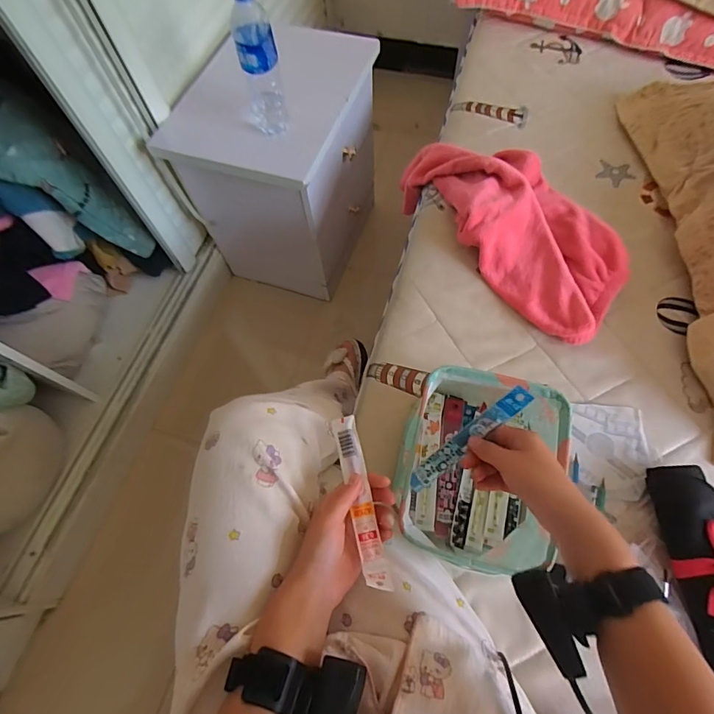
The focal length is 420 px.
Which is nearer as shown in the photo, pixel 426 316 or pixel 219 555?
pixel 219 555

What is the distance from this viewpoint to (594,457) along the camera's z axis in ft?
1.834

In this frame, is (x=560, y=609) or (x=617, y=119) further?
(x=617, y=119)

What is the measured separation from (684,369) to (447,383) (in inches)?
13.49

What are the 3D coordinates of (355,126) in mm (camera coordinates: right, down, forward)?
(-2, -507, 928)

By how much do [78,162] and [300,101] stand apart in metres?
0.485

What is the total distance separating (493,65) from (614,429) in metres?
0.789

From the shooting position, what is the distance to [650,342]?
62.2 cm

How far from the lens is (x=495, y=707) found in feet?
1.134

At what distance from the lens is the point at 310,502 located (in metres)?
0.425

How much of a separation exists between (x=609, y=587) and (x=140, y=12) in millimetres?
1060

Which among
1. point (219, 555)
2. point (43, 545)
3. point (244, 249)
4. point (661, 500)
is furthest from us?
point (244, 249)

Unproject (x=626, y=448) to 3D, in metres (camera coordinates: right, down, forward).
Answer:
(0.356, 0.121, 0.557)

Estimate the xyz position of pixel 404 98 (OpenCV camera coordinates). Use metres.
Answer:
(0.171, -0.931, 1.519)

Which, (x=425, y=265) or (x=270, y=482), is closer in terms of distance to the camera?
(x=270, y=482)

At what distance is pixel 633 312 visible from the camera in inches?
25.67

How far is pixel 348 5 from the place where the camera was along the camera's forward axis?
56.39 inches

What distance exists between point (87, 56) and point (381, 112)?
1014 mm

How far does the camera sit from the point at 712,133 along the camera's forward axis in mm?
683

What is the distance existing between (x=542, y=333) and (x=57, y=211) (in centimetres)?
101.5

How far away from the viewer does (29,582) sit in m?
0.808

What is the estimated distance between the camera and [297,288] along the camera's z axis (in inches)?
44.65

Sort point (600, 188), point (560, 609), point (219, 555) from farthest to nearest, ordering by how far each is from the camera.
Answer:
point (600, 188)
point (219, 555)
point (560, 609)
